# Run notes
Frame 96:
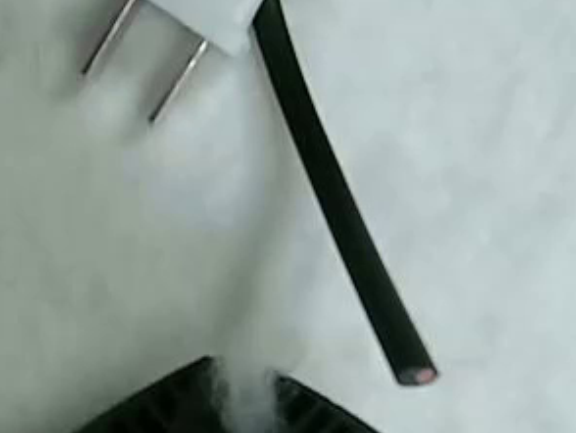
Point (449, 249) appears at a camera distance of 13.6 cm.
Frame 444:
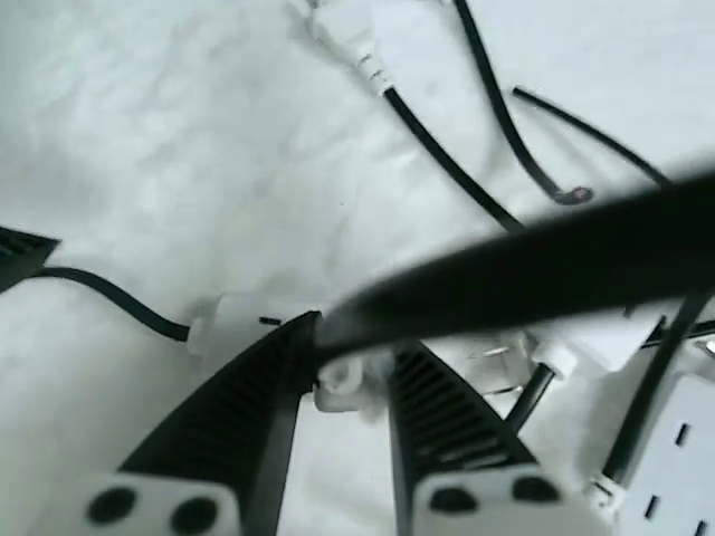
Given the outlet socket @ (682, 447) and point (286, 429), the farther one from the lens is the outlet socket @ (682, 447).
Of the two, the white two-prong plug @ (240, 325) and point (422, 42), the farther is point (422, 42).
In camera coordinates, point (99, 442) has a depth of 15.3 cm.
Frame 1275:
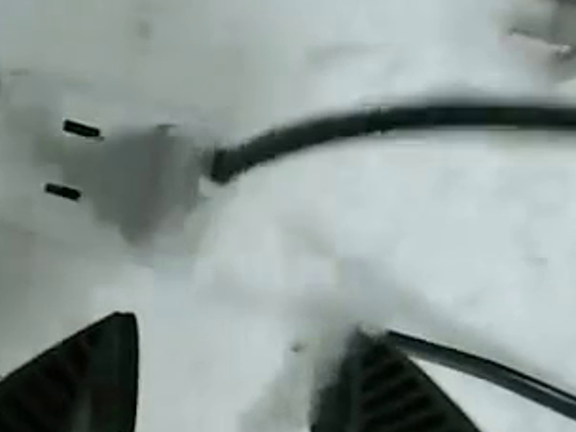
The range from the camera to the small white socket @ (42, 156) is 15.9 cm.
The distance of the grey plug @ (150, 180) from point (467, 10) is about 7.9 cm.
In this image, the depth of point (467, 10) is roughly 18.8 cm.
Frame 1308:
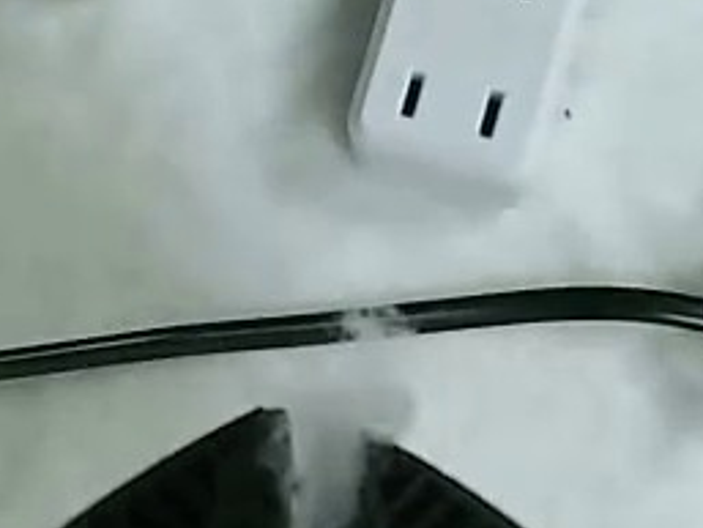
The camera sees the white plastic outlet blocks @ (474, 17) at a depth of 18.3 cm.
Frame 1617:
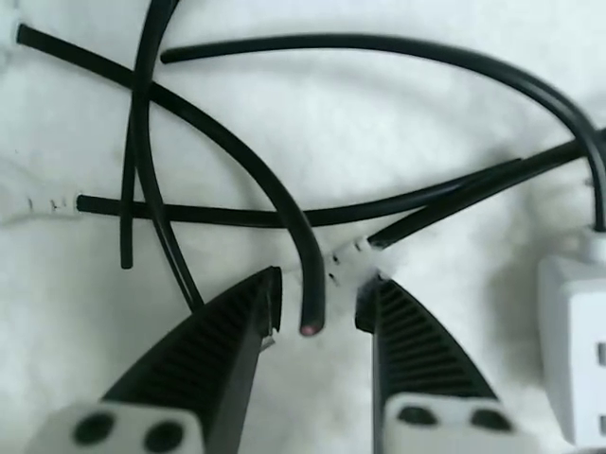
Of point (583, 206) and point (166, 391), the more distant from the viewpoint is point (583, 206).
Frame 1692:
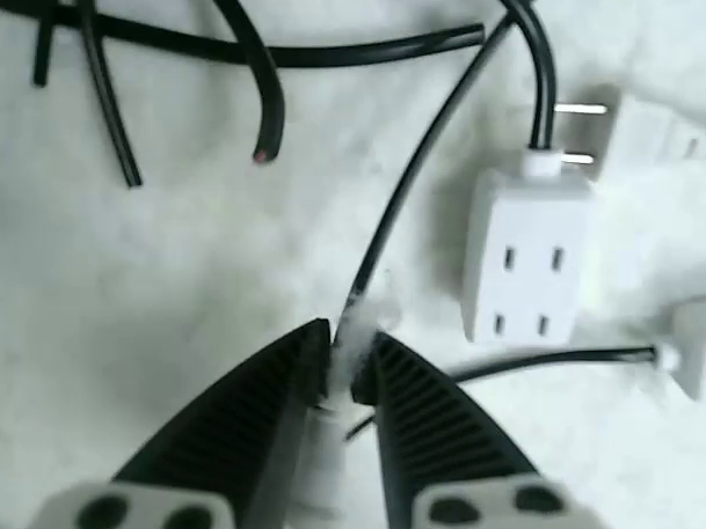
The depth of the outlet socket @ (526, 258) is 12.9 cm.
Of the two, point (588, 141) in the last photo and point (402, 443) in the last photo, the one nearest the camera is point (402, 443) in the last photo.
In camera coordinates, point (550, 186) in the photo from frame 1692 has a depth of 12.1 cm.
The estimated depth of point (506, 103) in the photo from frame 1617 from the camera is 12.0 cm.
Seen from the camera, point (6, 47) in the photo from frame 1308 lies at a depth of 20.4 cm.
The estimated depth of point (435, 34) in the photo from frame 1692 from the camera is 12.4 cm.
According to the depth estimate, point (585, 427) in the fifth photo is 10.9 cm from the camera.
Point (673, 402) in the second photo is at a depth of 14.3 cm.
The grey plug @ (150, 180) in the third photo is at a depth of 16.1 cm.
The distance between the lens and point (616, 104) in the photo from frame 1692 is 12.4 cm.
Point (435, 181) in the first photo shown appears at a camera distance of 13.7 cm.
